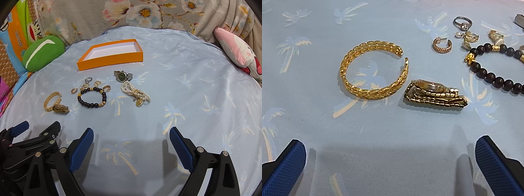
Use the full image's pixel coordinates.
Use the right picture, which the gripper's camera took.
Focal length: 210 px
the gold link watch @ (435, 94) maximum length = 43 millimetres
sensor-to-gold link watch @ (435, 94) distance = 143 millimetres
